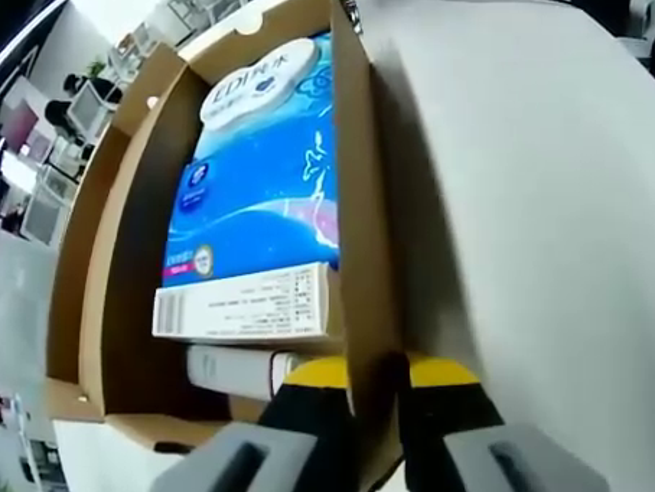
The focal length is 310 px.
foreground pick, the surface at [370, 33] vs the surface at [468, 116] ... The surface at [468, 116].
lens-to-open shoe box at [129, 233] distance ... 16.8 cm.
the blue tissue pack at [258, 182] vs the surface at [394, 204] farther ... The surface at [394, 204].
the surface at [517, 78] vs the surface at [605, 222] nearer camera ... The surface at [605, 222].
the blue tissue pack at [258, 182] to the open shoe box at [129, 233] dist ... 9.8 cm.
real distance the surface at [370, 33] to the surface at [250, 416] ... 35.9 cm.
